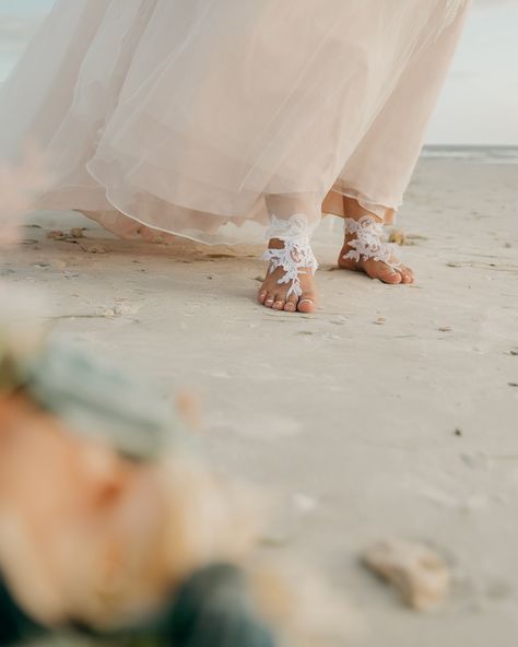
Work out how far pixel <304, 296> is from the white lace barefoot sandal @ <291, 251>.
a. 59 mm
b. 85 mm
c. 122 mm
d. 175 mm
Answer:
b
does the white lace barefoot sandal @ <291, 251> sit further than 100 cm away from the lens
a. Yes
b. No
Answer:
a
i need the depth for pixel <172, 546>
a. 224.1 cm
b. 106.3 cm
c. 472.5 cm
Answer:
b
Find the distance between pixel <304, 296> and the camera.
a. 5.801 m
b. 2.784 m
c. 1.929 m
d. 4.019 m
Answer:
c
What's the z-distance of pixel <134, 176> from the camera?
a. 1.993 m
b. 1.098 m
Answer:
a
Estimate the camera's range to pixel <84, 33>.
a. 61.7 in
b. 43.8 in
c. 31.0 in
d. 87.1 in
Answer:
d
